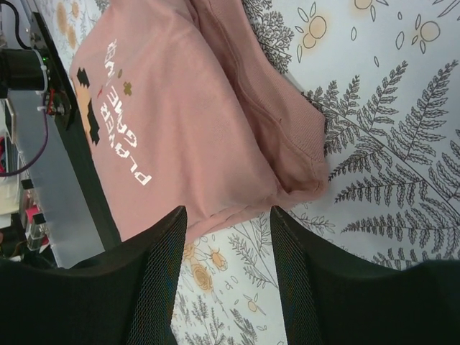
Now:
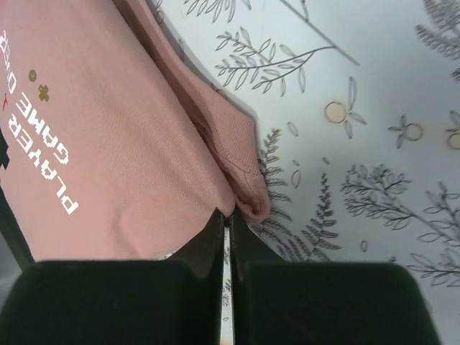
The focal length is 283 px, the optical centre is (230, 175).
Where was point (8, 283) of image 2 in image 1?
[79, 242]
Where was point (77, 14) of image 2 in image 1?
out of view
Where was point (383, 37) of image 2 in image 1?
out of view
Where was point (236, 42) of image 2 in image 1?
out of view
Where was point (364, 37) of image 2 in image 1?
out of view
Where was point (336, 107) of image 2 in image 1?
out of view
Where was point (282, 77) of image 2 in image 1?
out of view
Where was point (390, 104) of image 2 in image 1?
out of view
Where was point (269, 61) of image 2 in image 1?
out of view
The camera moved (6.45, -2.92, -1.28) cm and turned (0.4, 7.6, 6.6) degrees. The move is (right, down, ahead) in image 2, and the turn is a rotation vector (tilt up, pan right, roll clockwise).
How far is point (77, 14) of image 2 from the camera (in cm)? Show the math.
Same point in image 1: out of view, so can't triangulate
Estimated depth: about 14.8 cm
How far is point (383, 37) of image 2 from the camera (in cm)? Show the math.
Same point in image 1: out of view, so can't triangulate
Estimated depth: about 9.5 cm
